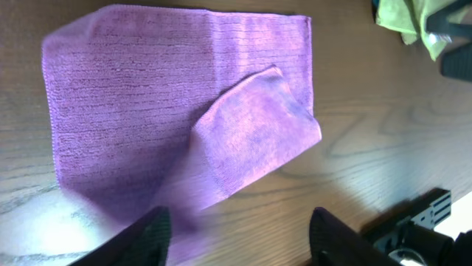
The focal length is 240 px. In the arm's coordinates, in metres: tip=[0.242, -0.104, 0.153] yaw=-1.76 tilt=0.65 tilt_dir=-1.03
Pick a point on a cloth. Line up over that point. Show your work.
Cloth: at (158, 146)
Spot straight below the gripper: (155, 160)
Gap right in the image ≈ 0.003 m
Gap up in the image ≈ 0.014 m
Image right, in the arm's axes = (cos(yaw), sin(yaw)) = (cos(-1.76), sin(-1.76)) = (-0.188, -0.982)
Image up, in the arm's axes = (-sin(yaw), cos(yaw)) = (0.982, -0.188)
Move = gap right × image right + gap up × image up = 0.003 × (-0.188, -0.982) + 0.014 × (0.982, -0.188) = (0.013, -0.006) m
Target = tip + move = (0.242, -0.104) + (0.013, -0.006) = (0.255, -0.110) m
Distance to move = √(0.013² + (-0.006)²) = 0.014 m
Lined up before moving (within 0.02 m)? 0.014 < 0.02, so yes
